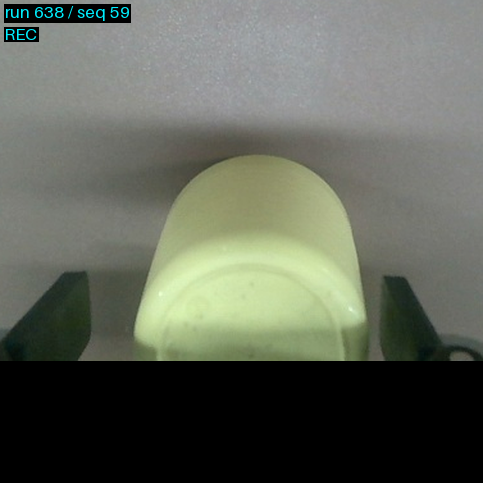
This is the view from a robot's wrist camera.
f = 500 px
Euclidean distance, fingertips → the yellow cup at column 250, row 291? 5.4 centimetres.
